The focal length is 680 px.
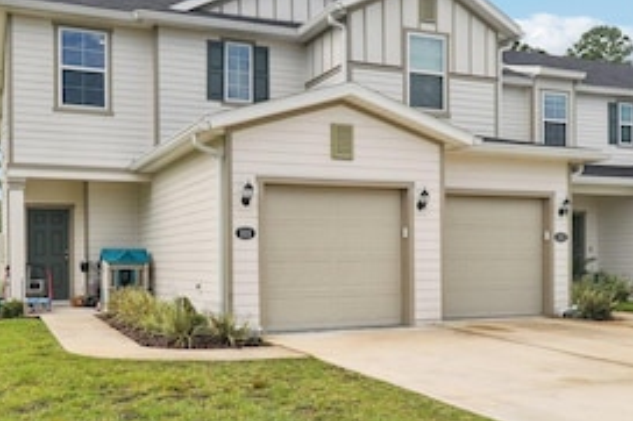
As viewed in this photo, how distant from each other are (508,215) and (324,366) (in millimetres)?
6860

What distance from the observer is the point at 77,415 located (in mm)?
5066

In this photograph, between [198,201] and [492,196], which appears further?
[492,196]

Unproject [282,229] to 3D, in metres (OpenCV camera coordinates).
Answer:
(-0.54, 0.30, 10.35)

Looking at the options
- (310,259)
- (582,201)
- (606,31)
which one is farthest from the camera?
(606,31)

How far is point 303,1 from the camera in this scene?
1583 centimetres

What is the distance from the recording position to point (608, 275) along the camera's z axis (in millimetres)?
18251

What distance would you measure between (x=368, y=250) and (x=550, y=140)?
9889mm

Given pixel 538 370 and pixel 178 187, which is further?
pixel 178 187

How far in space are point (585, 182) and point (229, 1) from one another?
978cm

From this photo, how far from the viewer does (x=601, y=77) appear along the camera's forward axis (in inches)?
813

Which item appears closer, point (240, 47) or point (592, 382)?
point (592, 382)

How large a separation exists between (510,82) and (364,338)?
36.3ft

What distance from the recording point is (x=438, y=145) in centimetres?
1159

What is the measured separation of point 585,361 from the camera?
8125 millimetres

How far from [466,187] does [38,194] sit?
898cm

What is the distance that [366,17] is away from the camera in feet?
46.1

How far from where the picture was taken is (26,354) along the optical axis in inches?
294

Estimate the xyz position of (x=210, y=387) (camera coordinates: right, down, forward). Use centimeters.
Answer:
(-98, 163, 608)

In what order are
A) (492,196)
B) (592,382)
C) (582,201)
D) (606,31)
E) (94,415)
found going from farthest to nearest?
(606,31) → (582,201) → (492,196) → (592,382) → (94,415)

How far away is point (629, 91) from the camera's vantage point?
67.0 feet

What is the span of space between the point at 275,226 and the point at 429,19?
674 cm

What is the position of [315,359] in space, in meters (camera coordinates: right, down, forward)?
(-0.03, 1.74, 7.84)
